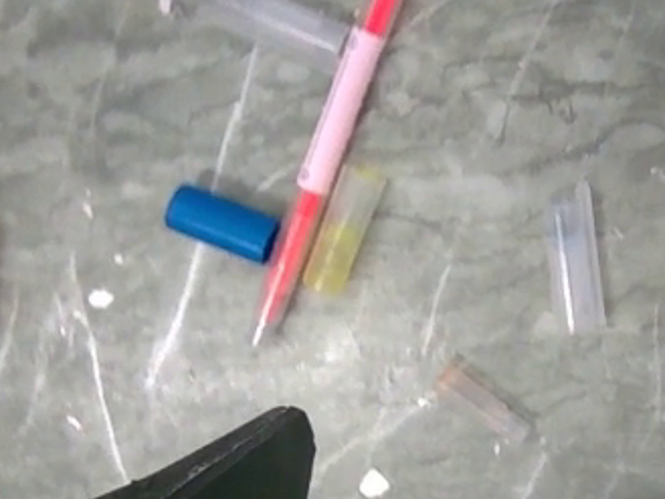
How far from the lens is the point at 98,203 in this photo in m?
0.30

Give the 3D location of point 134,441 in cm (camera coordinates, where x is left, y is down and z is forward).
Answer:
(6.5, 6.5, 31.4)

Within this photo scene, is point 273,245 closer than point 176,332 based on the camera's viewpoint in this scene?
Yes

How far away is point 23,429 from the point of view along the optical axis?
1.069 feet

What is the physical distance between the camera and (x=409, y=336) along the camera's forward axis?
278 mm

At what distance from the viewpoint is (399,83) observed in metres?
0.26

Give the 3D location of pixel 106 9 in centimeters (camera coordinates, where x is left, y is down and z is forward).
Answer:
(6.3, -6.9, 28.4)

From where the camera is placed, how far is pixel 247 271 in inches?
11.38

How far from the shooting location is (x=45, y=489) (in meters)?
0.33

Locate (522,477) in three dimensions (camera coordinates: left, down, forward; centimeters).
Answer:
(-6.1, 7.4, 27.7)

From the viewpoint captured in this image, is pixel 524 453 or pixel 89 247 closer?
pixel 524 453

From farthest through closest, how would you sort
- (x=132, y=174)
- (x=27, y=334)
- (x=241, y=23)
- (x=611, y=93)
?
(x=27, y=334)
(x=132, y=174)
(x=241, y=23)
(x=611, y=93)

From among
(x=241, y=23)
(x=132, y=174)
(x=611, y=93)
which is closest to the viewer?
(x=611, y=93)

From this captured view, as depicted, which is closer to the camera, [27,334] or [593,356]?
[593,356]

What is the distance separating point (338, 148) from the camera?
0.864 feet

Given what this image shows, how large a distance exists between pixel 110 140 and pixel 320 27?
77 millimetres

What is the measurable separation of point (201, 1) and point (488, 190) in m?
0.10

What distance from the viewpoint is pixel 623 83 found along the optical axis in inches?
9.57

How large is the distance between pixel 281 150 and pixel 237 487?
16.8 cm

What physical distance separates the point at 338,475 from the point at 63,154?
0.13m

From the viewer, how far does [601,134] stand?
0.25m

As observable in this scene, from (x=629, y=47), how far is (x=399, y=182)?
0.256 ft

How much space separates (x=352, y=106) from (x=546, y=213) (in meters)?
0.06
